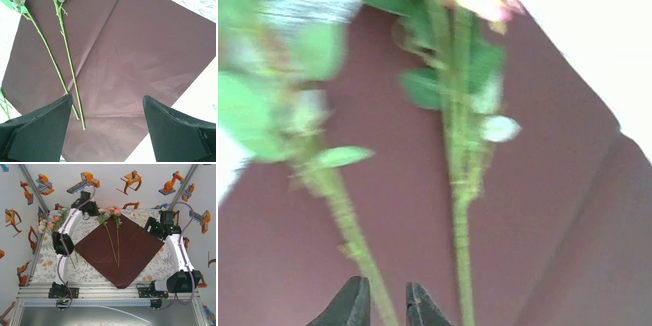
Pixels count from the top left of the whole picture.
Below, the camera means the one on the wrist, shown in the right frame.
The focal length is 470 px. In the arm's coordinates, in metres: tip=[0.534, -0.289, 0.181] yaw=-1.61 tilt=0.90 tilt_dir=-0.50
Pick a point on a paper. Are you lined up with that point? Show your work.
Paper: pixel (565, 218)
Spot straight below the gripper: (260, 239)
Error right in the picture ≈ 0.273 m
Error up in the picture ≈ 0.006 m
Picture right, in the arm's axes = (cos(yaw), sin(yaw)) = (cos(-1.61), sin(-1.61)) = (-0.039, -0.999)
Picture up, in the arm's axes = (-sin(yaw), cos(yaw)) = (0.999, -0.039)
Move = error right * picture right + error up * picture up = 0.273 * (-0.039, -0.999) + 0.006 * (0.999, -0.039) = (-0.005, -0.273) m
Goal = tip + move = (0.534, -0.289) + (-0.005, -0.273) = (0.529, -0.562) m
Length of the move = sqrt((-0.005)^2 + (-0.273)^2) = 0.273 m
Lined up (within 0.02 m)? 0.273 >= 0.02, so no
